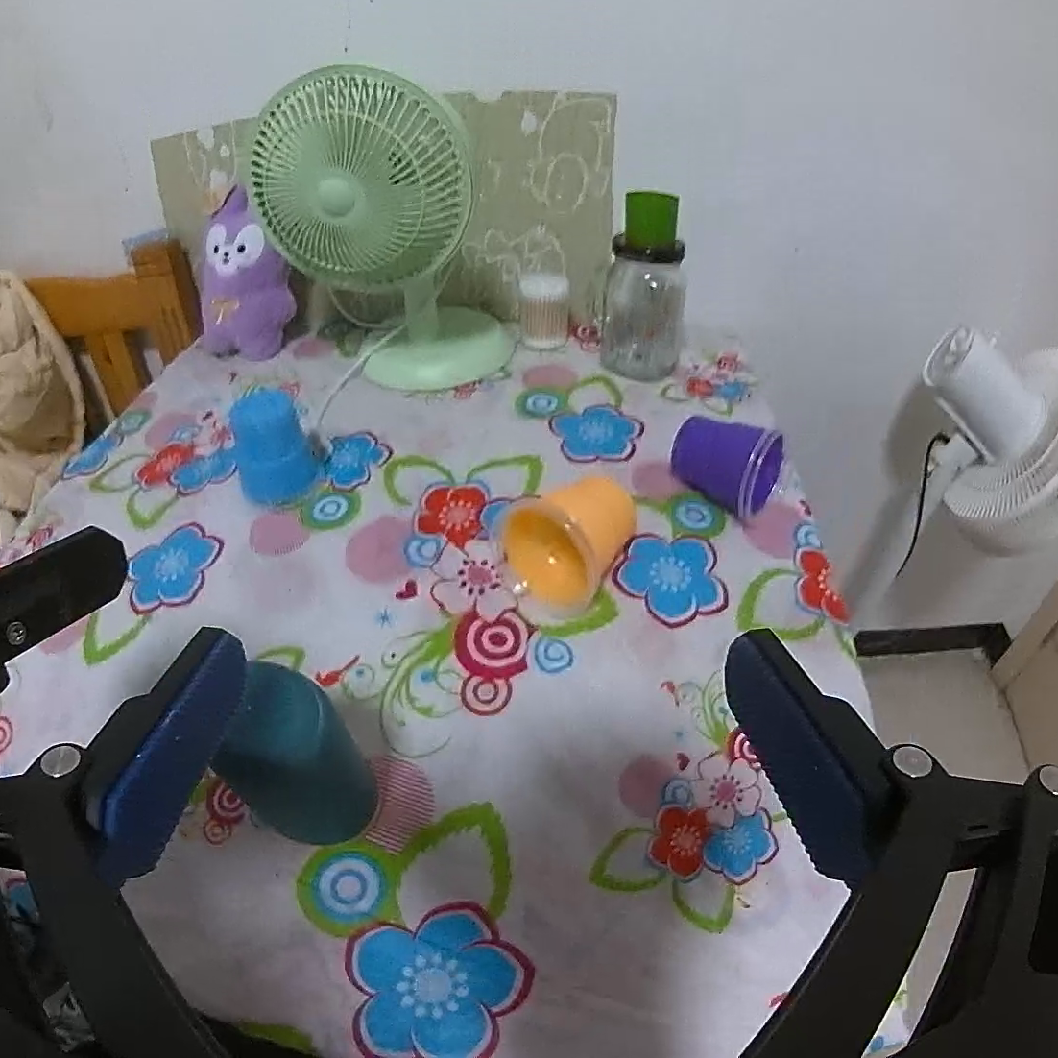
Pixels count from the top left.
Operator: I need the actual distance from the green lid at pixel column 651, row 210 to the mint-green desk fan at pixel column 357, row 158, not the on-screen one. Answer in centimeters.
Robot: 26.9 centimetres
Operator: What distance separates the small container at pixel column 645, row 284 from the blue cup at pixel column 277, row 462? Answer in centimeters.
Robot: 37.1 centimetres
Operator: How long is the blue cup at pixel column 277, row 462 please? Answer in centimeters.
Robot: 9.3 centimetres
Operator: If I'm looking through this camera, how far away is the blue cup at pixel column 277, row 462? Answer in centimeters.
Robot: 43.9 centimetres
